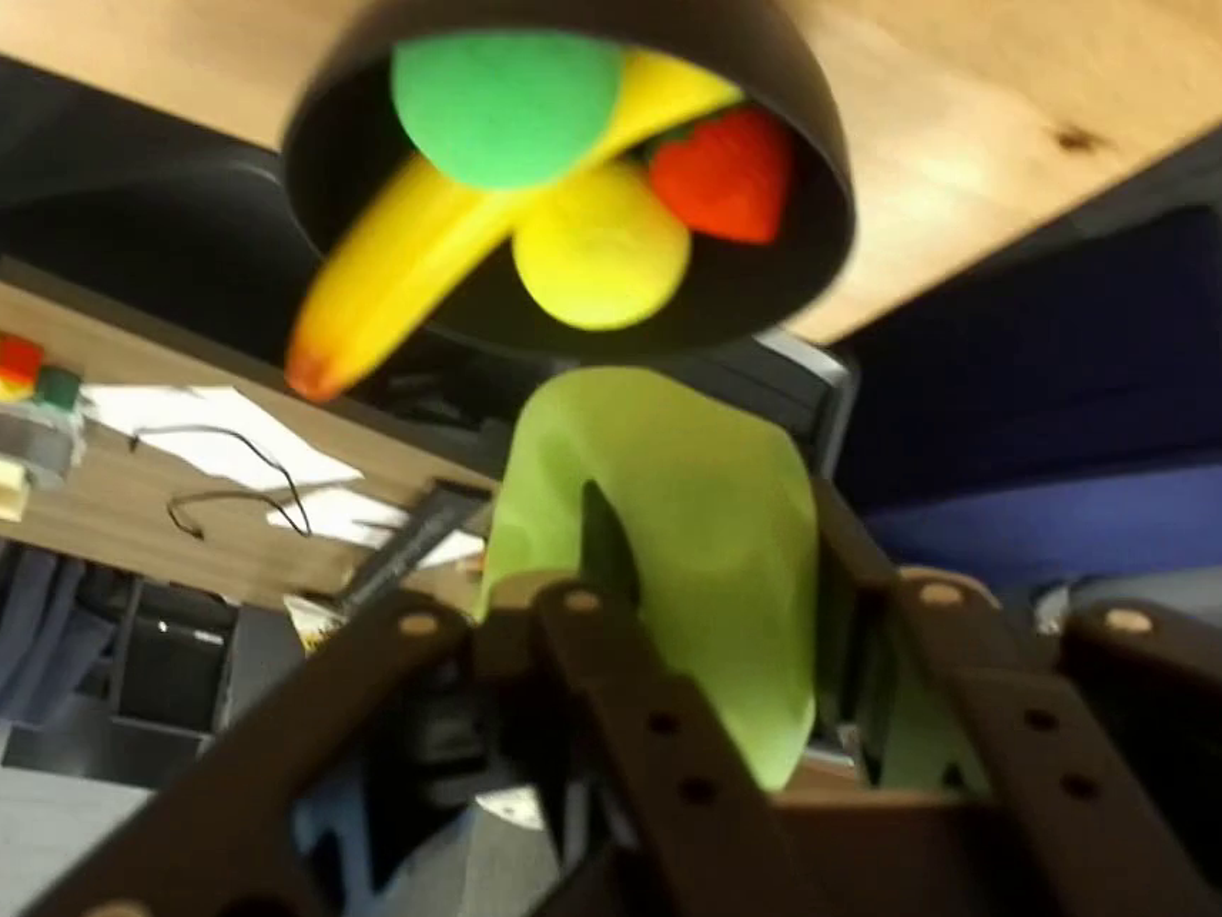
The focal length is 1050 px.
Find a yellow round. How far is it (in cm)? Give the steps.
Pixel: (606, 248)
Edge pixels: (537, 303), (664, 205)
Size in pixels = sqrt((664 - 537)**2 + (303 - 205)**2) = 160 px
Physical size ~ 5.2 cm
Depth = focal length * physical size / size in pixels = 1050 * 5.2 / 160 = 34.1 cm
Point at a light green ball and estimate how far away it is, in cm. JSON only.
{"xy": [699, 487], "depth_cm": 15.5}
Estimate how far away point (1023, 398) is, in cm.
157.2
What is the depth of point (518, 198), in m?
0.316
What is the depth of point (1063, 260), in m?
1.592
